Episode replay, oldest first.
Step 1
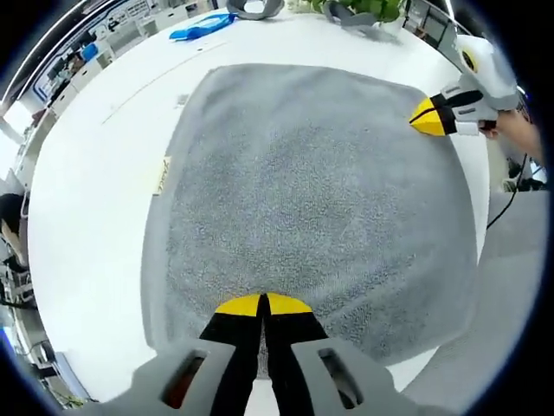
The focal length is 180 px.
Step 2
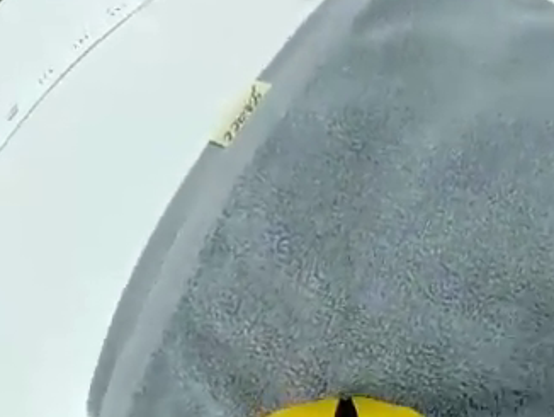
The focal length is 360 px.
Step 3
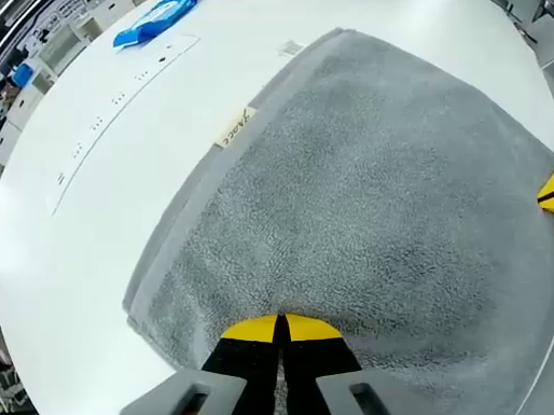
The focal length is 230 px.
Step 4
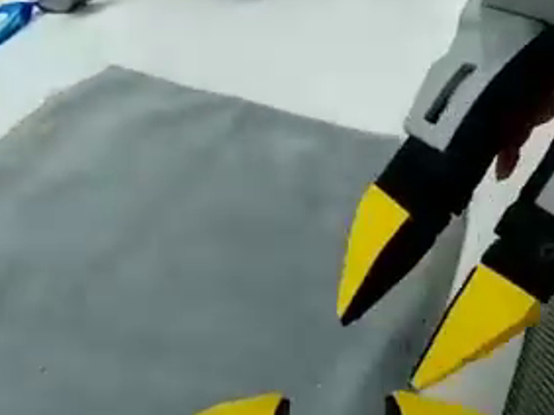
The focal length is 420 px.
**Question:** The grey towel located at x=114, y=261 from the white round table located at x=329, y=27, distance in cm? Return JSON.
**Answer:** {"answer_cm": 37.2}

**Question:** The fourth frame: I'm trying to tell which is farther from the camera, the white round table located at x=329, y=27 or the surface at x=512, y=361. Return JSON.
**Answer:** {"answer": "white round table located at x=329, y=27"}

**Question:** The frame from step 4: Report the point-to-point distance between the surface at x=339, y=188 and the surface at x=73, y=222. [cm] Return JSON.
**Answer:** {"answer_cm": 17.0}

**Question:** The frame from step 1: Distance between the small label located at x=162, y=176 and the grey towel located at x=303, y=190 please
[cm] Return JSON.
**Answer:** {"answer_cm": 12.9}

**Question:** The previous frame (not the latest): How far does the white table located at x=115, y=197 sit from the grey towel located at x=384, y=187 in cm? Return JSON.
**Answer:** {"answer_cm": 21.1}

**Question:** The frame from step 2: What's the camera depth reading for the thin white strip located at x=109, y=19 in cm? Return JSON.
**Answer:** {"answer_cm": 26.0}

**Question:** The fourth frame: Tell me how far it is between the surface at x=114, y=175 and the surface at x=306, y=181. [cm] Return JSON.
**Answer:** {"answer_cm": 13.1}

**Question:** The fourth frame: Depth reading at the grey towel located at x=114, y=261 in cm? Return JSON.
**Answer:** {"answer_cm": 21.8}

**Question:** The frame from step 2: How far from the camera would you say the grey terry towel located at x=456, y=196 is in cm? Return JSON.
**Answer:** {"answer_cm": 12.7}

